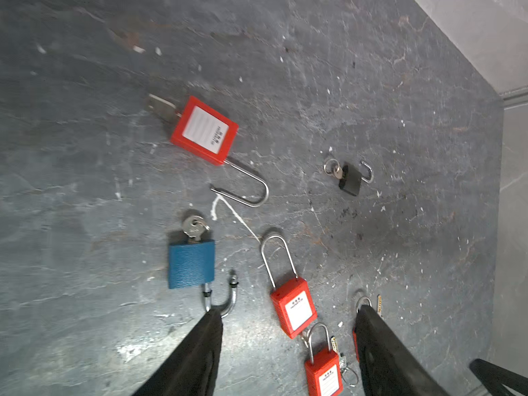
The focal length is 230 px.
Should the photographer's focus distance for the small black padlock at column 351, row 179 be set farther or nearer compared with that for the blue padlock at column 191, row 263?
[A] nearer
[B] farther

B

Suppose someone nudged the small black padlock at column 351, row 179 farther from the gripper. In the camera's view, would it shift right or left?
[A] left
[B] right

B

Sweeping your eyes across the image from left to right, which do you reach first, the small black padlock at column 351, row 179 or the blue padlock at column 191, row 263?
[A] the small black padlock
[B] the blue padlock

B

